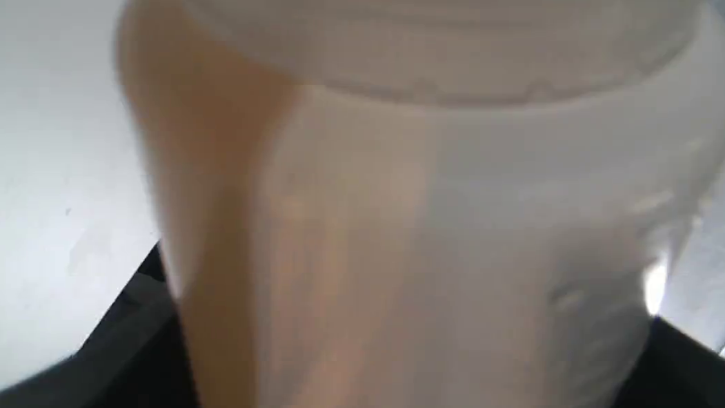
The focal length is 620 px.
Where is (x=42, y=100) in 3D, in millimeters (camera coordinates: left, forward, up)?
(144, 286, 47)

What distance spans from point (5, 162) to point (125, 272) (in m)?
0.116

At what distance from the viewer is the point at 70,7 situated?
0.280 meters

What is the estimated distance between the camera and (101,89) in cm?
31.5

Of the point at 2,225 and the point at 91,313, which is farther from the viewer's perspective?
the point at 91,313

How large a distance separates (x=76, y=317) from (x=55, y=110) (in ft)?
0.409

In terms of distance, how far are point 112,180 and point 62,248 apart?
43mm

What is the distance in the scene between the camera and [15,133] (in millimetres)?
280

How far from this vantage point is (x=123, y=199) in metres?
0.359

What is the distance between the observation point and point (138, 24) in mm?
304

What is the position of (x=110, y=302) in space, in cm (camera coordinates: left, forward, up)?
(14.6, 37.0, -5.7)

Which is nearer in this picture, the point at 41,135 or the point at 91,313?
the point at 41,135

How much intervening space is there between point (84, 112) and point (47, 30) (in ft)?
0.161

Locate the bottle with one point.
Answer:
(433,229)

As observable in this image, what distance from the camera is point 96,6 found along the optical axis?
0.959 feet

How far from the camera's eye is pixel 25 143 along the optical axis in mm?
287

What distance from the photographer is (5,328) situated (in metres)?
0.318
